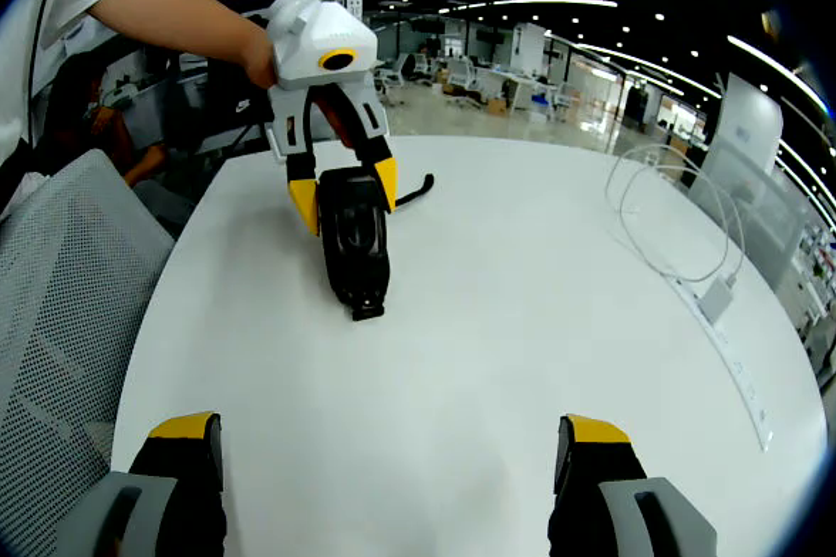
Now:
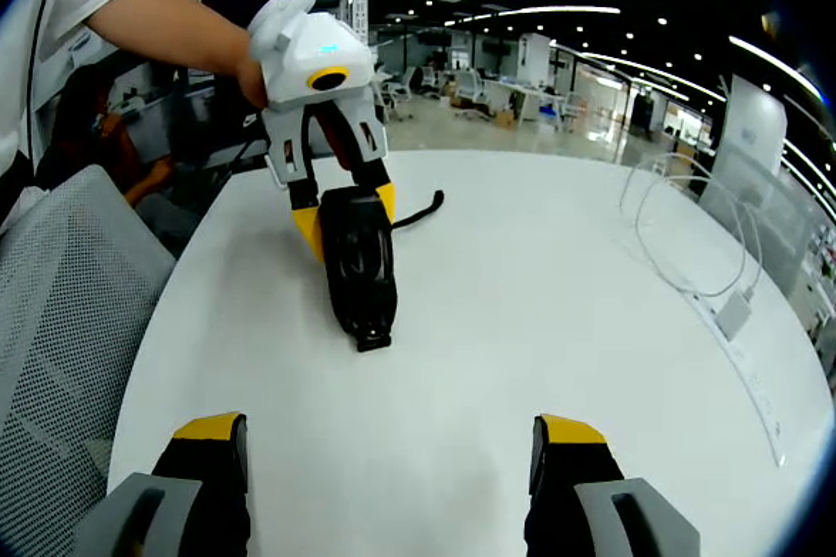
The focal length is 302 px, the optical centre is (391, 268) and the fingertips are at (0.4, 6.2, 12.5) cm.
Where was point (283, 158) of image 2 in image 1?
[285, 133]
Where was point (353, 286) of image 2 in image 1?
[349, 259]
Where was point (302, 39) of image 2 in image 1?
[317, 22]
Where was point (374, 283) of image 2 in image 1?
[369, 256]
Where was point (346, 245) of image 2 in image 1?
[343, 219]
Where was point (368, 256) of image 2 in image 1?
[364, 230]
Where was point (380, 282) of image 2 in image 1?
[374, 255]
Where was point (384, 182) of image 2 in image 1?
[385, 157]
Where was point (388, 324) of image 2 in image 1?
[381, 294]
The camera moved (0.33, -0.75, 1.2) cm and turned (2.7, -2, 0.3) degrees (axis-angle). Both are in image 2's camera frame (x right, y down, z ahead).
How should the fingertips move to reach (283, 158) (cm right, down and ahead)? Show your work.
Match in image 1: (285, 133)
Lens distortion: too large to triangulate
Depth ≈ 21.3 cm
Right of the camera ≈ -8.4 cm
Down from the camera ≈ -8.6 cm
Offset = (right, down, depth) - fingertips = (-8.4, -8.6, 21.3) - (0.4, 6.2, 12.5) = (-8.8, -14.8, 8.8) cm
Would the fingertips close on that exact spot? no
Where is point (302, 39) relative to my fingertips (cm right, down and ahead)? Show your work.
Match in image 1: (317, 22)
Lens distortion: too large to triangulate
Depth ≈ 14.3 cm
Right of the camera ≈ -5.7 cm
Down from the camera ≈ -14.5 cm
Offset = (right, down, depth) - fingertips = (-5.7, -14.5, 14.3) - (0.4, 6.2, 12.5) = (-6.1, -20.7, 1.8) cm
Would the fingertips close on that exact spot? no
